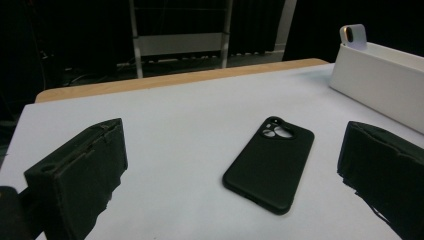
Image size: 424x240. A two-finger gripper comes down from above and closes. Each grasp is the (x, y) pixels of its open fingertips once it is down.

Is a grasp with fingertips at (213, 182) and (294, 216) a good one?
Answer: No

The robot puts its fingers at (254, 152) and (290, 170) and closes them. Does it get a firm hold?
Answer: No

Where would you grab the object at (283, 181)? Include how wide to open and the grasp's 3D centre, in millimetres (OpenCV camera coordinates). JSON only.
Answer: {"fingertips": [[243, 143], [308, 170]], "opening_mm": 90, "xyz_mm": [83, 48, 289]}

